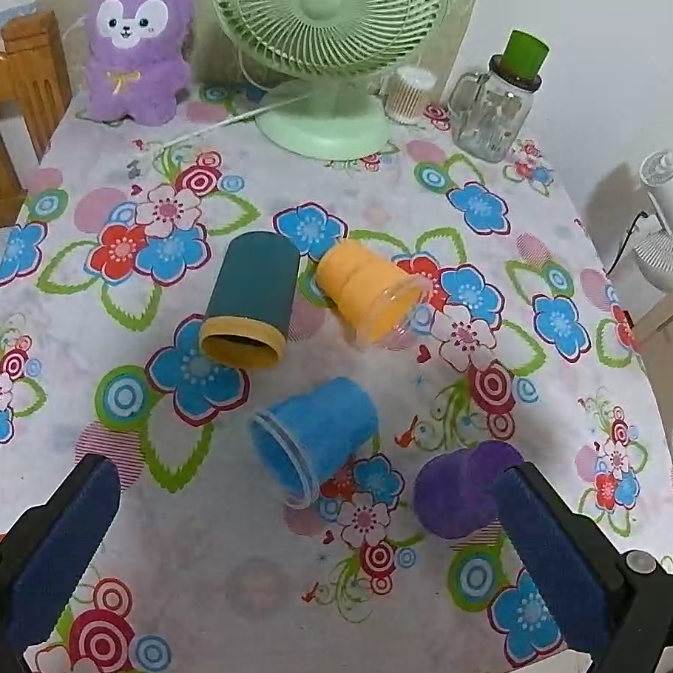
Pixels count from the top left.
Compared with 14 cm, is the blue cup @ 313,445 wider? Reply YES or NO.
NO
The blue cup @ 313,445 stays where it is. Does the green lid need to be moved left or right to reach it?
left
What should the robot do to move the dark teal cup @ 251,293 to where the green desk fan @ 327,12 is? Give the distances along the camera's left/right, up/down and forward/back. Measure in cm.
6.0 to the right, 24.1 up, 2.5 back
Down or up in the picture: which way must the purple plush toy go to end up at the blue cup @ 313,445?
down
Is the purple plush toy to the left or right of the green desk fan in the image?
left
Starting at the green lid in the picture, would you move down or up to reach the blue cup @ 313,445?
down
